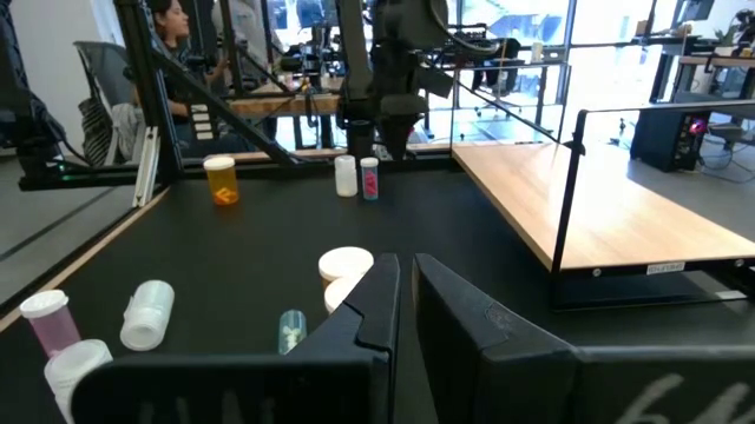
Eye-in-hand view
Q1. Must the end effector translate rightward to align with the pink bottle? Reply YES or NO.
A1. NO

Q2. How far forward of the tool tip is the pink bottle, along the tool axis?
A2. approx. 0.119 m

